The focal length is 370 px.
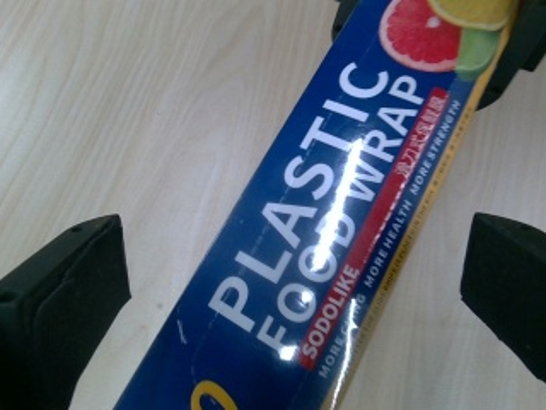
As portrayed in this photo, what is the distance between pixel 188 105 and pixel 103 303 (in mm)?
197

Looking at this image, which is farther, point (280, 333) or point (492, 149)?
point (492, 149)

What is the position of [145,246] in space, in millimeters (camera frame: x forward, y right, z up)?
(228, -80, -26)

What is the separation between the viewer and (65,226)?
23.0 cm

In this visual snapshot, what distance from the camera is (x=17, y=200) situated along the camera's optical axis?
9.15 inches

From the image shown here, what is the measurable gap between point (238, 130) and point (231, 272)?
0.17 meters

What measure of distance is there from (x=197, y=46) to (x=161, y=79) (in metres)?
0.04

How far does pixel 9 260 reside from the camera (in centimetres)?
22.2

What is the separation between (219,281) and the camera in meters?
0.10

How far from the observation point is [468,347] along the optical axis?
0.22 meters

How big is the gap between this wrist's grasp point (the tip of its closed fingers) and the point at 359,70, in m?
0.05

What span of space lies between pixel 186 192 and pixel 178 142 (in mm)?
36

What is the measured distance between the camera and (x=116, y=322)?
0.707 ft

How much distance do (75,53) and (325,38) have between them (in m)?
0.18

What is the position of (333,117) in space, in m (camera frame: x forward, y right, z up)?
(0.111, 0.018, 0.026)

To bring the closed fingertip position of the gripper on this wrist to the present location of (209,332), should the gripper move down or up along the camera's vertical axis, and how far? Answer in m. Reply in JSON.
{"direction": "down", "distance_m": 0.027}

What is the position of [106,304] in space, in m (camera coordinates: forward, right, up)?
(0.083, -0.038, -0.023)

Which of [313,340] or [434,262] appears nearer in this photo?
[313,340]

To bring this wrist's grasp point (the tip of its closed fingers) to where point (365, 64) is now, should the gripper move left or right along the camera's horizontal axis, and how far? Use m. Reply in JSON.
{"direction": "right", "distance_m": 0.024}

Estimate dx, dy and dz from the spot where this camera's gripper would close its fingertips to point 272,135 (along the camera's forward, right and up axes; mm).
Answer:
(137, -6, 54)

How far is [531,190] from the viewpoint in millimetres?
249

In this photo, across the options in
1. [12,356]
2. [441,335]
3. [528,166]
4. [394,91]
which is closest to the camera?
[12,356]

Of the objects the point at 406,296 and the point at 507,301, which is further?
the point at 406,296

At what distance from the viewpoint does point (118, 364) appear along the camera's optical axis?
21.0 centimetres

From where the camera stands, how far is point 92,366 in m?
0.21

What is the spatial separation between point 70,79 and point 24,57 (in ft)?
0.13

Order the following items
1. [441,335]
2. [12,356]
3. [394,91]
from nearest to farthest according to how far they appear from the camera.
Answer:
[12,356] < [394,91] < [441,335]
